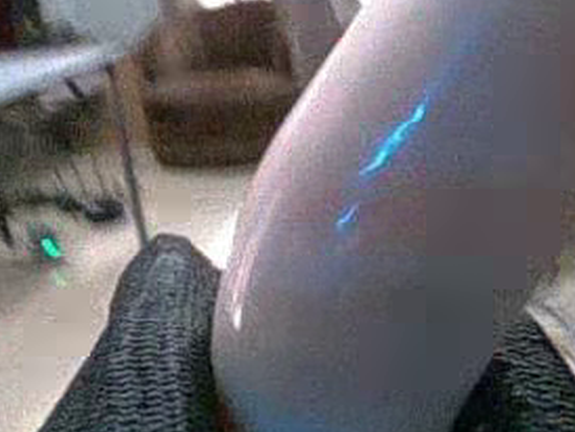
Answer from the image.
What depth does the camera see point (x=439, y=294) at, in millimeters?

61mm from the camera.

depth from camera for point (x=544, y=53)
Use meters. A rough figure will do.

Point (x=544, y=53) sits about 0.06m away.

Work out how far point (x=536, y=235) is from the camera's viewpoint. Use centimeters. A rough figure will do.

Looks like 6cm.

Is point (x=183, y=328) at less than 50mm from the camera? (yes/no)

no

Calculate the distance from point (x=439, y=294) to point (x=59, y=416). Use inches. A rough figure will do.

Straight line: 1in.

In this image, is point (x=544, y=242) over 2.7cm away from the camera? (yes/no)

yes

